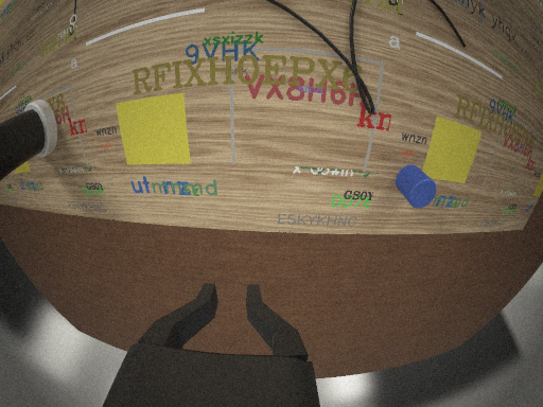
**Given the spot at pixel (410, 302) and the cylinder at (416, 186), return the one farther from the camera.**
The spot at pixel (410, 302)

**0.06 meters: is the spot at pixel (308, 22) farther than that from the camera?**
Yes

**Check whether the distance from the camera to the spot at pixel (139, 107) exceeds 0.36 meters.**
No

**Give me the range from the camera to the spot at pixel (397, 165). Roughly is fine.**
0.23 meters

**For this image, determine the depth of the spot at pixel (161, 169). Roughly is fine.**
0.24 meters

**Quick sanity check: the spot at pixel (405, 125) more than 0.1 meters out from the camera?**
Yes

